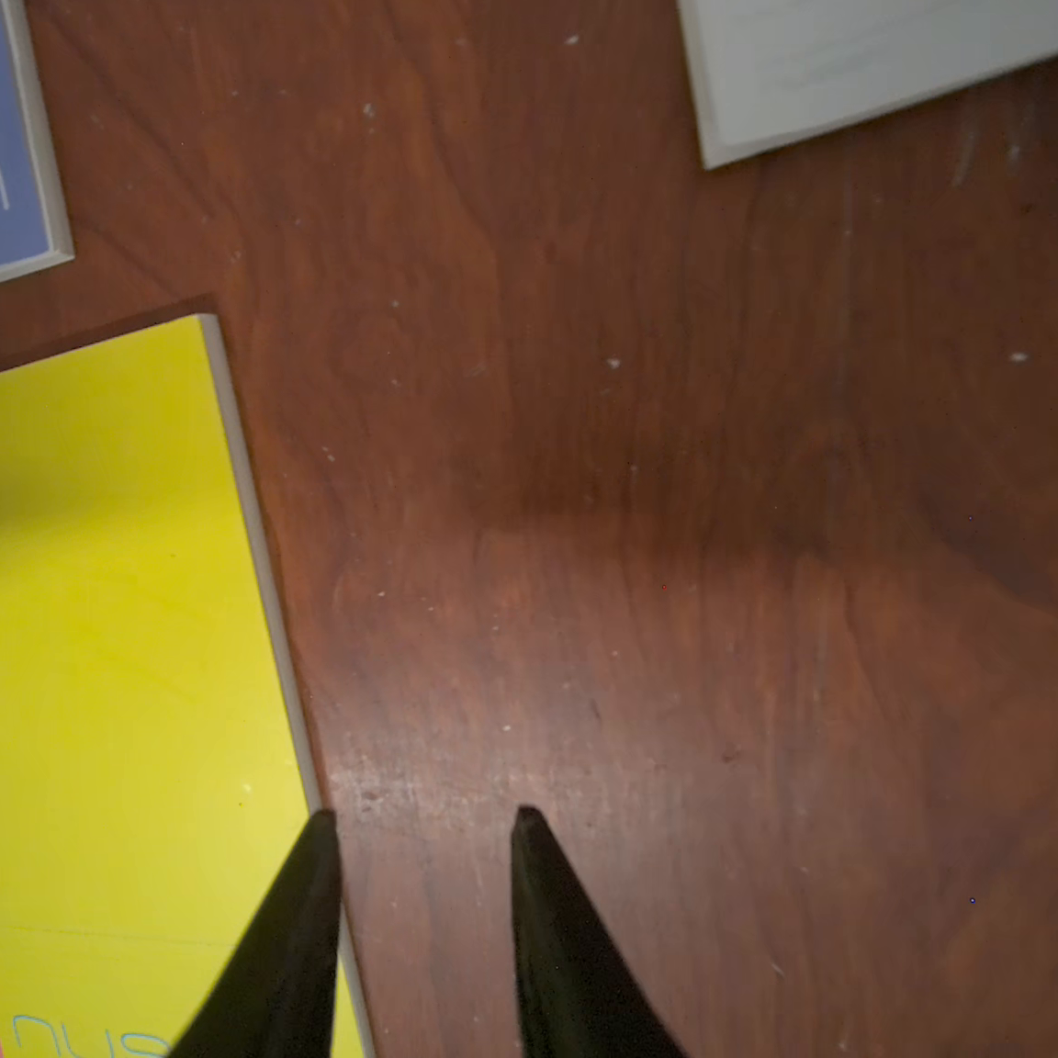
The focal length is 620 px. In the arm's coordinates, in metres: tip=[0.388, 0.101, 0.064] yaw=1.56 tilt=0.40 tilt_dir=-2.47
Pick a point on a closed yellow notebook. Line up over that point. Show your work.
Closed yellow notebook: at (76, 624)
Spot straight below the gripper: (499, 697)
Offset right in the picture ≈ -0.117 m
Offset up in the picture ≈ 0.006 m
Picture right, in the arm's axes = (cos(yaw), sin(yaw)) = (cos(1.56), sin(1.56)) = (0.011, 1.000)
Picture up, in the arm's axes = (-sin(yaw), cos(yaw)) = (-1.000, 0.011)
Move = offset right × picture right + offset up × picture up = -0.117 × (0.011, 1.000) + 0.006 × (-1.000, 0.011) = (-0.007, -0.117) m
New position = tip + move = (0.388, 0.101) + (-0.007, -0.117) = (0.381, -0.016) m
Length of the move = √((-0.007)² + (-0.117)²) = 0.117 m
Already lined up (within 0.02 m)? 0.117 ≥ 0.02, so no
